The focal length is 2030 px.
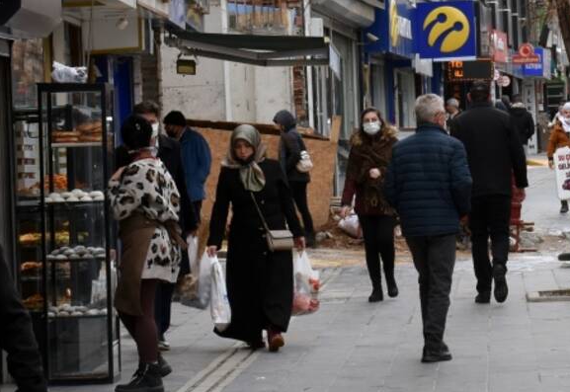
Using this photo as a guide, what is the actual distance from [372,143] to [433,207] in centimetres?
571

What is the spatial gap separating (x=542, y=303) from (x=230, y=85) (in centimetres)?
1416

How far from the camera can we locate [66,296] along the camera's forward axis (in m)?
13.9

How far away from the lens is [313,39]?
2306 cm

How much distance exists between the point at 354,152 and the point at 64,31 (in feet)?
10.1

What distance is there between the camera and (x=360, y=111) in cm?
4131

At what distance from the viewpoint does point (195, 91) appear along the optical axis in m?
31.2

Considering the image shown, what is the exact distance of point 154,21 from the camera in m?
22.8

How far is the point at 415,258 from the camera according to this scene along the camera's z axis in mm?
14714

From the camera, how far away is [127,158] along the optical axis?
46.6ft

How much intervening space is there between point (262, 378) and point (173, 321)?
4.71 meters

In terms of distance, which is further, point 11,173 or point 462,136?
point 462,136

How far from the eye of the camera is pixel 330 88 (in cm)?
3699

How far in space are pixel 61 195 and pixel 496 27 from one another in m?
48.0

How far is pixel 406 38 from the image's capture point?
46.7 m

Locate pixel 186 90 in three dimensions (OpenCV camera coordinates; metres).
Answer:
(-1.50, -1.61, 31.10)

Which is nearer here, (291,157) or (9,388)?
(9,388)

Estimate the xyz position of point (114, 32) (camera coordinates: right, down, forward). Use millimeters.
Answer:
(-1695, -1627, 20291)

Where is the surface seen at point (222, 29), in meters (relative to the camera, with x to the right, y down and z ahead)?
(-0.92, -2.46, 30.06)

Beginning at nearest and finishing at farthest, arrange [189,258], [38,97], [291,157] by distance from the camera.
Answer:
[38,97]
[189,258]
[291,157]

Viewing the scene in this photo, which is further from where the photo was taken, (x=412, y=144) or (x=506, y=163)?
(x=506, y=163)

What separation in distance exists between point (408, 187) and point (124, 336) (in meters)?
3.99

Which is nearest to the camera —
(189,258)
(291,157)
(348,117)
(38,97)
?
(38,97)
